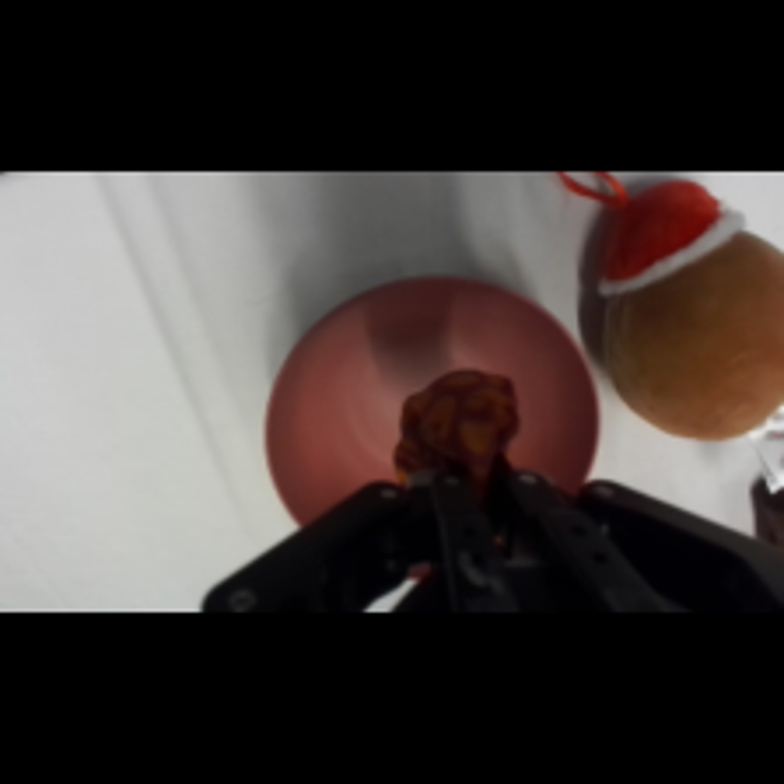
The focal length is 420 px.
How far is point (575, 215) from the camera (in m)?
0.241
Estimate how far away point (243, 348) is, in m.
0.264
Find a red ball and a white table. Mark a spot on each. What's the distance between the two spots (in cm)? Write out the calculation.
Red ball: pixel (463, 421), depth ~ 14.1 cm
White table: pixel (141, 351), depth ~ 26.4 cm
Offset in the image plane ~ 18.4 cm
Depth offset = 26.4 - 14.1 = 12.3 cm
Distance = sqrt(offset in the image plane**2 + depth offset**2) = sqrt(18.4**2 + 12.3**2) = 22.1 cm
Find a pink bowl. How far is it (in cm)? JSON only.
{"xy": [351, 393], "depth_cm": 27.2}
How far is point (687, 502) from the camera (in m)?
0.306
